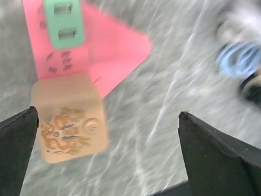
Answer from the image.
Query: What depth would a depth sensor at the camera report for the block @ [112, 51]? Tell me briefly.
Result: It's roughly 24.2 cm from the lens.
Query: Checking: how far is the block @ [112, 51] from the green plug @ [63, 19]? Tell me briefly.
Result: Approximately 7.6 cm.
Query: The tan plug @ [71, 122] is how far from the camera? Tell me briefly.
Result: 19.1 cm from the camera.
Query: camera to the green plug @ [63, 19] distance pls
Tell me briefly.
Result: The green plug @ [63, 19] sits about 17.4 cm away.
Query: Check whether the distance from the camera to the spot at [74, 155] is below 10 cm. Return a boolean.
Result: false
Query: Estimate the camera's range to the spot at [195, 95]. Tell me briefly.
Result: I'd estimate 39.6 cm.
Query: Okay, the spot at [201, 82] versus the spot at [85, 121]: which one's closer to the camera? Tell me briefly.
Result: The spot at [85, 121] is the nearer one.
